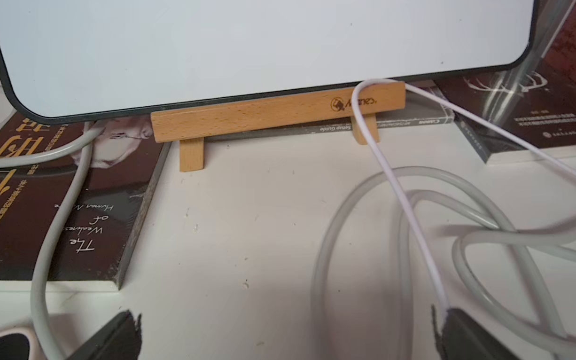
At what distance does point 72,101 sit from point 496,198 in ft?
1.046

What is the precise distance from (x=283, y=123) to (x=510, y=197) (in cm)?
18.5

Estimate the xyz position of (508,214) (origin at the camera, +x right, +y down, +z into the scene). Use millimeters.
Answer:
(163, 23, 240)

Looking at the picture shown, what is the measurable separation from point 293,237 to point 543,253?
0.547 ft

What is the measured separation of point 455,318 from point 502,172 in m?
0.220

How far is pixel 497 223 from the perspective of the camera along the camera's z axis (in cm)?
22.9

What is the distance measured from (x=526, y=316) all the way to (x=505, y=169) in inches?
4.74

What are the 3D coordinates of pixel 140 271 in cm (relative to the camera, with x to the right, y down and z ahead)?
(-9.4, 5.3, 20.7)

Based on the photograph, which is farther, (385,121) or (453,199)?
(385,121)

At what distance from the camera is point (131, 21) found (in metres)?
0.203

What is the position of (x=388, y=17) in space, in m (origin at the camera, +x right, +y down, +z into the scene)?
(0.079, -0.120, 0.240)

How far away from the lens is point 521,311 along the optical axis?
0.195 metres

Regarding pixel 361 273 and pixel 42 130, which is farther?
pixel 42 130

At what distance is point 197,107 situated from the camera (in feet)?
0.726

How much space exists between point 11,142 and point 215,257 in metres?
0.204

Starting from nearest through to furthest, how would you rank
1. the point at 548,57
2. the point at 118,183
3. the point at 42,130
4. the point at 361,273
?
the point at 361,273
the point at 118,183
the point at 42,130
the point at 548,57

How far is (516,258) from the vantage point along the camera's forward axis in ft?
0.708

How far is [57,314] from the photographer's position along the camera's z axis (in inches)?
7.50

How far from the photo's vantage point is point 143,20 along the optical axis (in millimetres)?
204

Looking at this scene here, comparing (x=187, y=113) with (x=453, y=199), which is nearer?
(x=187, y=113)

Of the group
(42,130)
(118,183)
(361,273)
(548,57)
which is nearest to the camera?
(361,273)

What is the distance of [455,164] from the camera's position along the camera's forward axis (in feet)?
0.893

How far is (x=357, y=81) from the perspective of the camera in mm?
251
